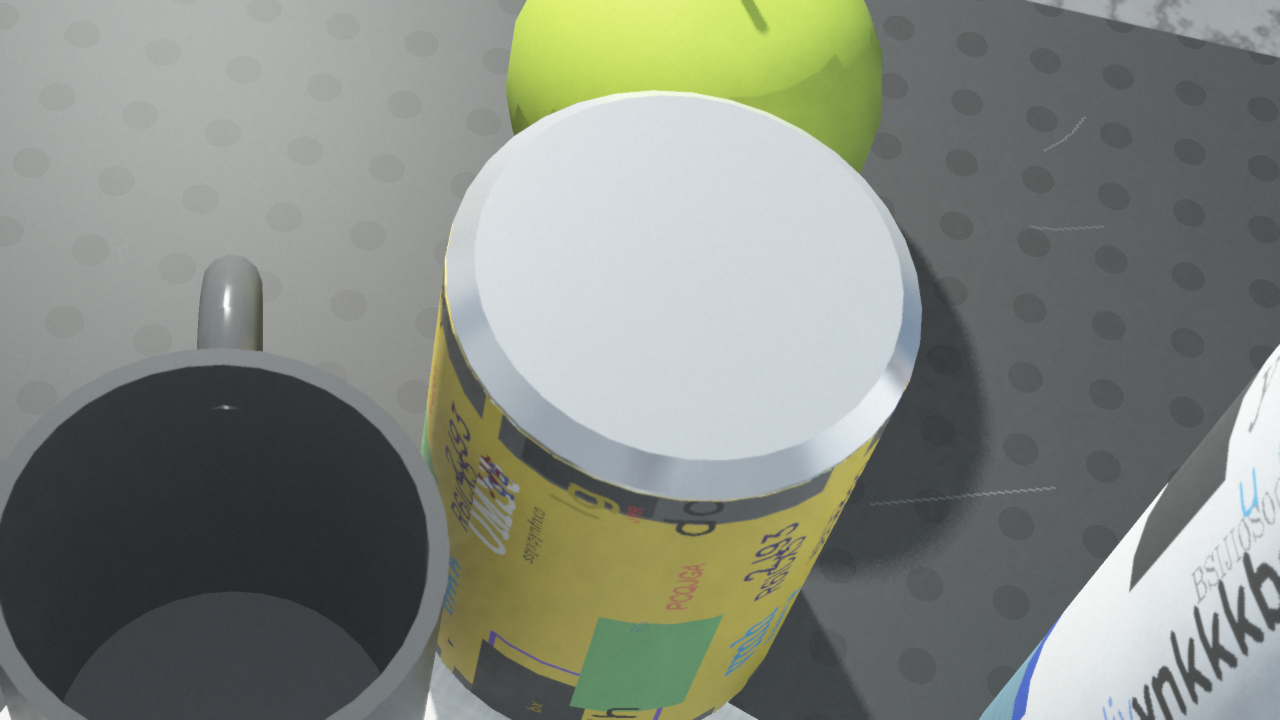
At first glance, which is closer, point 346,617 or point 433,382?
point 433,382

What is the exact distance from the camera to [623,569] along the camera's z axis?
1.036 feet

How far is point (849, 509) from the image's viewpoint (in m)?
0.419

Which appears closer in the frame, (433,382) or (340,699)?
(433,382)

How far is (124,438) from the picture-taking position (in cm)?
32.3

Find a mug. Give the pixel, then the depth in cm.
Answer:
(219, 540), 36.6 cm

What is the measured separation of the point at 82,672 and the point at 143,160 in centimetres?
11.9

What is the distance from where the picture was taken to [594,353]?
0.982 ft

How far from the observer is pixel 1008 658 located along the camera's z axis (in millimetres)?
407

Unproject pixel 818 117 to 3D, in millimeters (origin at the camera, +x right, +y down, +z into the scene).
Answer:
(34, -47, 395)

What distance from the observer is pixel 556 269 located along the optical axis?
30.6cm

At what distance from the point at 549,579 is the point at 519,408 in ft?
0.137

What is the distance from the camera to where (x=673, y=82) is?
386 millimetres

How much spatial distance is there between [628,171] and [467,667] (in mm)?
107

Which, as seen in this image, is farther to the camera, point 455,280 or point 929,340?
point 929,340

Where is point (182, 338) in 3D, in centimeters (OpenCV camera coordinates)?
(-9.3, -0.4, 41.6)

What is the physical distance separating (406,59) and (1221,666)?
253 millimetres

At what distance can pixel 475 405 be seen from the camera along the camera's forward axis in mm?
305
